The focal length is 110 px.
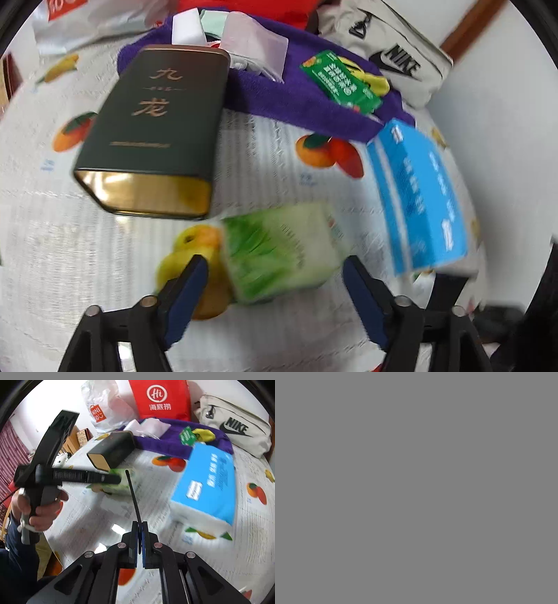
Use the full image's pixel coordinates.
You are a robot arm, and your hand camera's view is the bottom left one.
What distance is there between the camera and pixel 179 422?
32.0cm

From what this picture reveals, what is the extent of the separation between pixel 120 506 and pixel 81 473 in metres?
0.102

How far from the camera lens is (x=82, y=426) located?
68.3 cm

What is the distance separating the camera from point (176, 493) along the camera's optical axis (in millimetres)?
123

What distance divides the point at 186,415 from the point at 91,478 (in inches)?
16.70

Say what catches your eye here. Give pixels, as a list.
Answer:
- thin black rod [133,493]

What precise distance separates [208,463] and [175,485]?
0.257 ft

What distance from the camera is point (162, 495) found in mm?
192

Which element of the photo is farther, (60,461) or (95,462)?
(60,461)

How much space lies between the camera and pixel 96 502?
0.216 metres

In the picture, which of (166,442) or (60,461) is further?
(60,461)

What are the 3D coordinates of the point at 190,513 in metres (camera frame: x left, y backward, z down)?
(-0.061, -0.116, 0.019)

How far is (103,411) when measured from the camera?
1.100 ft

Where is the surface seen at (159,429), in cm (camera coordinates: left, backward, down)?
(-6.4, -28.6, -22.0)

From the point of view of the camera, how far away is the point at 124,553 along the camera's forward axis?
7.1 cm

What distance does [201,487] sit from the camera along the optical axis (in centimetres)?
11.5

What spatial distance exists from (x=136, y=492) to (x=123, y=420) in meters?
0.400

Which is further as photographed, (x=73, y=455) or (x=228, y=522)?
(x=73, y=455)
